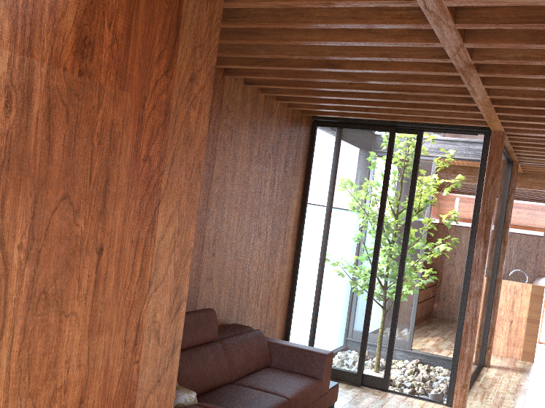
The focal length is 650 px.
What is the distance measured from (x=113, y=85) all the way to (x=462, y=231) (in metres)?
9.27

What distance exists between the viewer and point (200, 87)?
249cm

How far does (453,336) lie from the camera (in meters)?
8.91

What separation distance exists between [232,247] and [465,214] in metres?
6.80

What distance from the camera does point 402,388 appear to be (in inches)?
243

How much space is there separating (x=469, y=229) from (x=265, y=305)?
19.8 ft

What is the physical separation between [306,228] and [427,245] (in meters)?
1.41

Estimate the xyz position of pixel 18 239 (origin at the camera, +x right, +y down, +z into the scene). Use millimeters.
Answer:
(-682, 95, 1735)

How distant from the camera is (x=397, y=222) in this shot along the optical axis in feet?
18.3

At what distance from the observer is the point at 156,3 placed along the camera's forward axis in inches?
85.9

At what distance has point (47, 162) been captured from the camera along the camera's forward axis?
1.80 m

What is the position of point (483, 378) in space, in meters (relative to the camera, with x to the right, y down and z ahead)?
(2.15, 1.78, 6.52)

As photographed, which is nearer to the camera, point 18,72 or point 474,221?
point 18,72

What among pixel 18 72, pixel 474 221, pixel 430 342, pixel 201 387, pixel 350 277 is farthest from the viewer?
pixel 430 342

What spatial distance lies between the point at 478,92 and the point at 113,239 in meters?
2.61

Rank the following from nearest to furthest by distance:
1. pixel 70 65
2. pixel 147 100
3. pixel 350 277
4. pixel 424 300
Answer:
1. pixel 70 65
2. pixel 147 100
3. pixel 350 277
4. pixel 424 300

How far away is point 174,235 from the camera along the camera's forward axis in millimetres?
2442

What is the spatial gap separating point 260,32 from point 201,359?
191cm

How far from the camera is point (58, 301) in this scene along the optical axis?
1899 mm

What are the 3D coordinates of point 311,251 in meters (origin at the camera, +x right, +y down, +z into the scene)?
(0.36, 0.43, 5.84)

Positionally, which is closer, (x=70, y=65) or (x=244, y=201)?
(x=70, y=65)

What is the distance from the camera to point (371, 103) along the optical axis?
15.8 ft

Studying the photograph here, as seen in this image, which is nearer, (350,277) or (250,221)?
(250,221)
